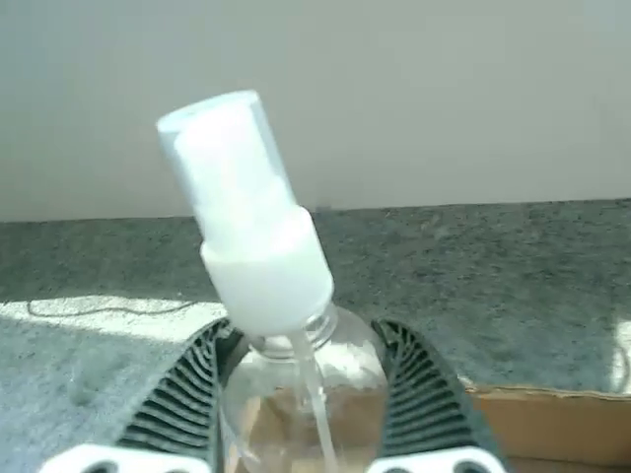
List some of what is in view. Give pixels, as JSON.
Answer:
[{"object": "clear plastic bottle", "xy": [296, 403]}]

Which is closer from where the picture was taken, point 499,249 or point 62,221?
point 499,249

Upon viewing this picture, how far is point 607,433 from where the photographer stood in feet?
0.497

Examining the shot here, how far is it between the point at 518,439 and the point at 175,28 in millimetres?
299

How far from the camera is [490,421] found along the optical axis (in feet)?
0.536

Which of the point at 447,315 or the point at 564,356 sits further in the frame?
the point at 447,315

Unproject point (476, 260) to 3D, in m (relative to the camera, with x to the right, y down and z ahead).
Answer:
(0.089, 0.014, 0.266)

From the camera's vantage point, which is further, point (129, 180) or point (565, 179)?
point (129, 180)

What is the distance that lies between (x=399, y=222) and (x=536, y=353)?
13.1cm

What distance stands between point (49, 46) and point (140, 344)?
23.1cm

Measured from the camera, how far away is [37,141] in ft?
1.291

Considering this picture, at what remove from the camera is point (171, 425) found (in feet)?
0.271

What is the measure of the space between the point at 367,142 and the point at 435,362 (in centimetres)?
22.6

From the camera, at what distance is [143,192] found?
15.60 inches

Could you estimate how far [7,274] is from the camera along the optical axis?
1.293ft

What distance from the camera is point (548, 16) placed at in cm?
22.9

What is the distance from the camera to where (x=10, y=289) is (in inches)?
14.73

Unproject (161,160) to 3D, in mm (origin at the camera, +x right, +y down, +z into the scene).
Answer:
(-136, -63, 366)
